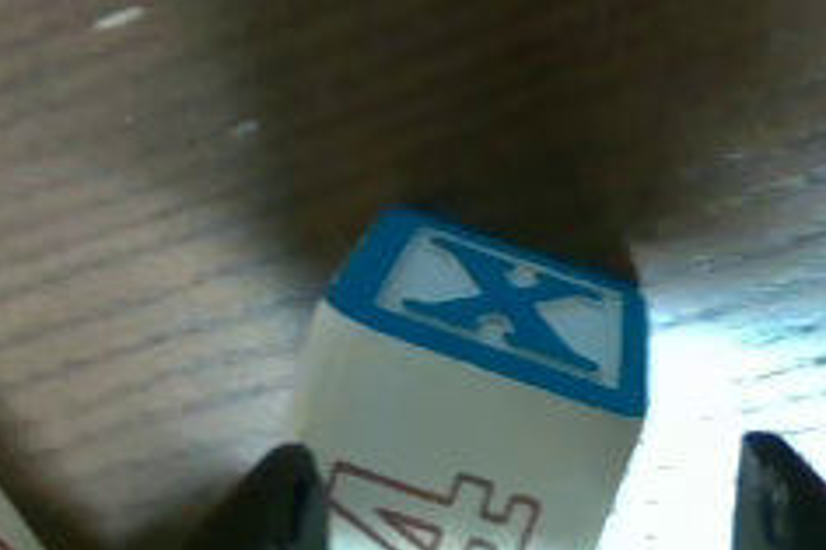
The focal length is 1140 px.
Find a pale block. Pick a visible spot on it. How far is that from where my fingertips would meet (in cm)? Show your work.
Where the fingertips would meet: at (505, 538), depth: about 9.5 cm
Pale block: at (467, 404), depth: about 9.5 cm
Forward = object depth - fingertip depth = 9.5 - 9.5 = 0.0 cm
Right of the fingertips: about -0.3 cm
Down from the fingertips: about -1.1 cm
Straight-line distance = sqrt(forward^2 + right^2 + down^2) = sqrt(0.0^2 + (-0.3)^2 + (-1.1)^2) = 1.1 cm
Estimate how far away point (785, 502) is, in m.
0.080
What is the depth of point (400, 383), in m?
0.095
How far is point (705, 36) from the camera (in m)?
0.116
